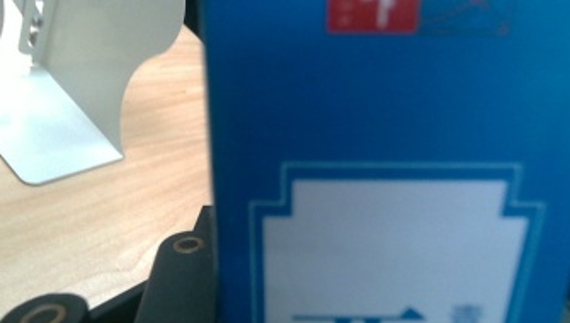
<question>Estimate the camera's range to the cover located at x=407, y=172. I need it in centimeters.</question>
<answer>4.8 centimeters.</answer>
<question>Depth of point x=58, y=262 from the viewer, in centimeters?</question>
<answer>23.5 centimeters.</answer>
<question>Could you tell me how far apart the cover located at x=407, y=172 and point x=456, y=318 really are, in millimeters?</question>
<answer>25 millimeters.</answer>
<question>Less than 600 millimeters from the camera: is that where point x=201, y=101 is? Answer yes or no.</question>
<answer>Yes.</answer>
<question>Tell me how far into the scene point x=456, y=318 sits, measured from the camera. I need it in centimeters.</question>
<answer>5.5 centimeters.</answer>
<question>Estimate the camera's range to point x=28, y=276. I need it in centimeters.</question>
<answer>22.0 centimeters.</answer>
